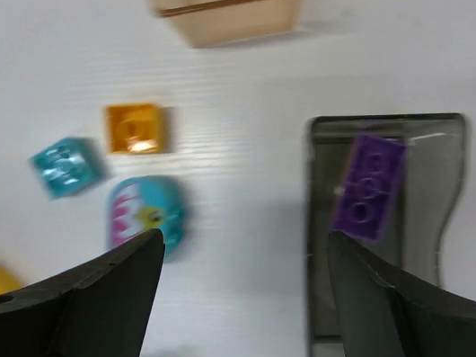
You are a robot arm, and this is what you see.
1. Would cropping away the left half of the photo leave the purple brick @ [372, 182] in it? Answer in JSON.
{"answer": "yes"}
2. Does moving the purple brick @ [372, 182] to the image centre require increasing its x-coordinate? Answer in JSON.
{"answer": "no"}
